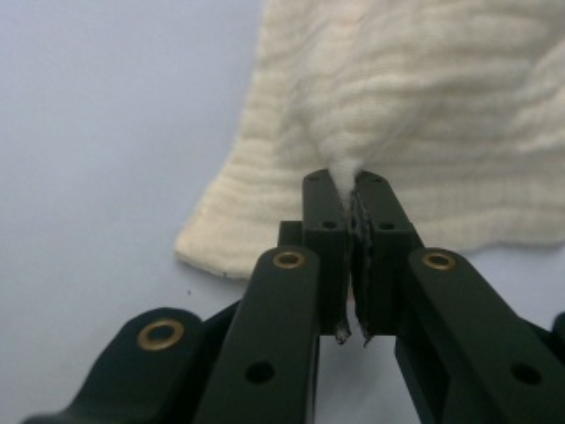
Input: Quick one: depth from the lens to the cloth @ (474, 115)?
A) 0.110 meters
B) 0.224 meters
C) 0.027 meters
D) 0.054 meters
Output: A)
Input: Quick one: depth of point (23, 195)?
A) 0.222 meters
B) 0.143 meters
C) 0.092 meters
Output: B)
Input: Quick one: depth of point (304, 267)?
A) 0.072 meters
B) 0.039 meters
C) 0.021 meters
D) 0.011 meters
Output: A)
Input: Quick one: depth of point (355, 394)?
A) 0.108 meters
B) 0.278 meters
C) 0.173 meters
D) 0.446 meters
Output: A)
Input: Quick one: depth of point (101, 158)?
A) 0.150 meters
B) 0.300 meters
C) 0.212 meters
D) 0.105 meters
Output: A)
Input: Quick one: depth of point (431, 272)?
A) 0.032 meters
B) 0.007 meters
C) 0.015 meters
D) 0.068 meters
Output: D)
